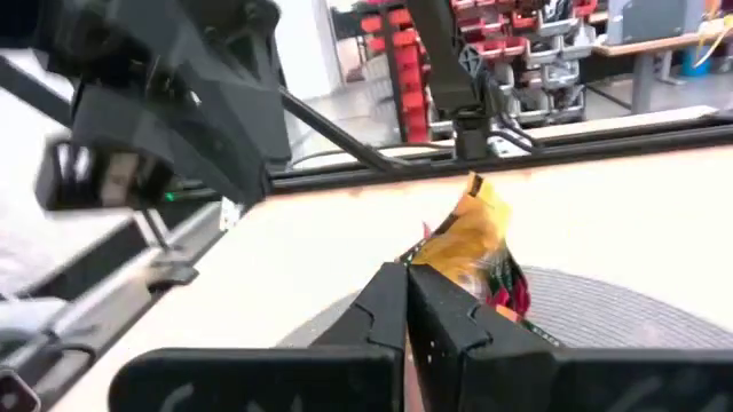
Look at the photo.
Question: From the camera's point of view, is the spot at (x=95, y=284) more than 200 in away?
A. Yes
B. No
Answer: B. No

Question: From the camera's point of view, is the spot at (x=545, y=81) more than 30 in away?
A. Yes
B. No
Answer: A. Yes

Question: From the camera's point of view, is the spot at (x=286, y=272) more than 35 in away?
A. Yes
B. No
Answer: B. No

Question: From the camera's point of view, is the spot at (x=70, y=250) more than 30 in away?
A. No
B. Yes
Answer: B. Yes

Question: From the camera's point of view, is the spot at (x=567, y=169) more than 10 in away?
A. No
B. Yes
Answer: B. Yes

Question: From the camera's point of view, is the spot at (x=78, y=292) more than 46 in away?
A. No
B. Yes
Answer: B. Yes

